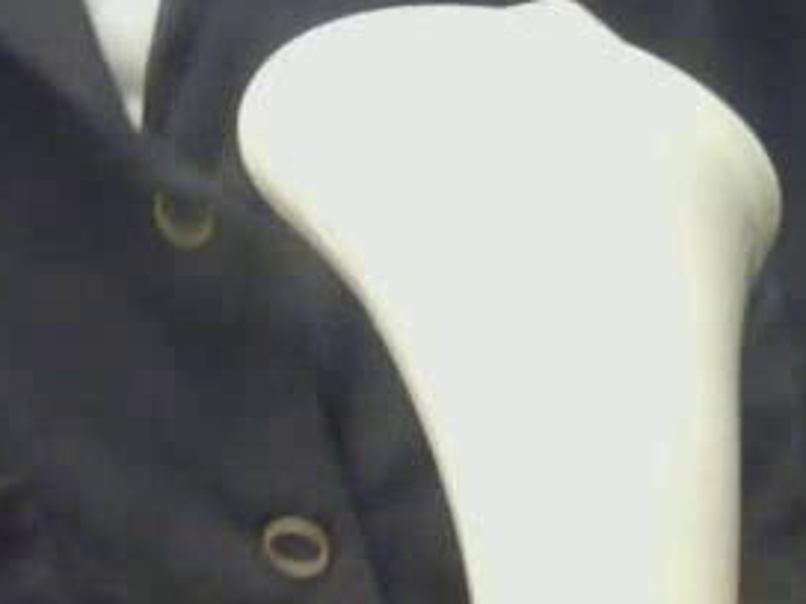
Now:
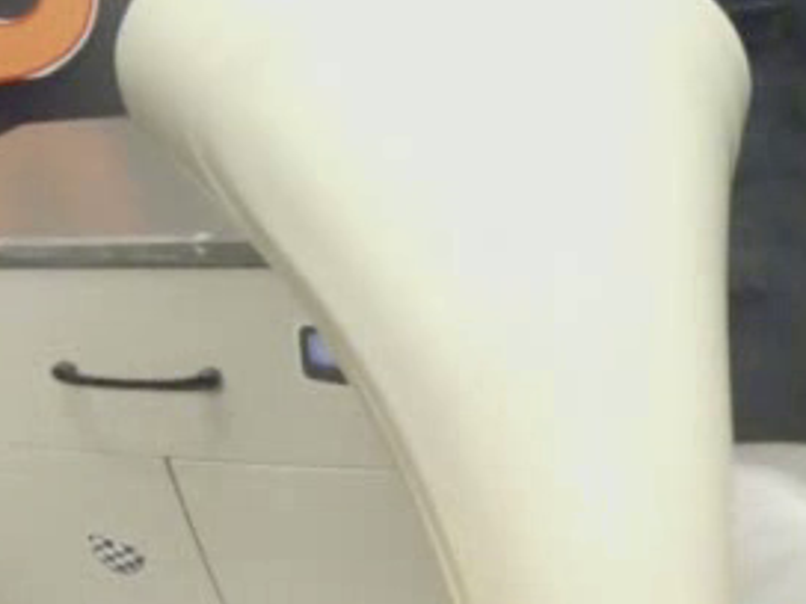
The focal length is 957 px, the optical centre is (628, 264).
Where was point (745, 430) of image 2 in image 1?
out of view
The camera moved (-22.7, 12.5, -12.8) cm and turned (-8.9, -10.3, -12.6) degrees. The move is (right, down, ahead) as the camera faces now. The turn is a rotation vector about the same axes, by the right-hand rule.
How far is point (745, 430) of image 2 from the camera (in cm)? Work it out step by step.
Match in image 1: out of view, so can't triangulate
Depth ≈ 47.5 cm
